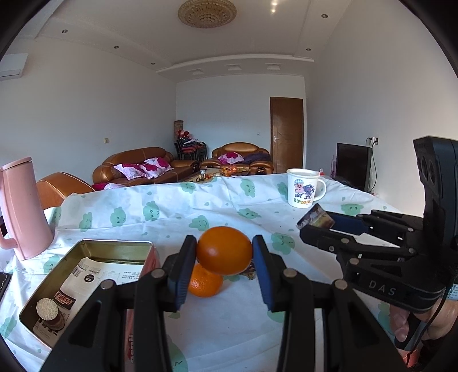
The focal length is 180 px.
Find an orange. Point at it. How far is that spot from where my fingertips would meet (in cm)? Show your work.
Where the fingertips would meet: pixel (223, 241), depth ≈ 13.1 cm
Orange: pixel (225, 249), depth ≈ 10.7 cm
Forward = object depth − fingertip depth = 10.7 − 13.1 = -2.4 cm
Right of the fingertips ≈ 0.1 cm
Down from the fingertips ≈ -0.1 cm
Straight-line distance = √(forward² + right² + down²) = √((-2.4)² + 0.1² + (-0.1)²) = 2.4 cm
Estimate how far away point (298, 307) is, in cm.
5.5
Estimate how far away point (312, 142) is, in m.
3.682
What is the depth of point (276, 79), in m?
3.720
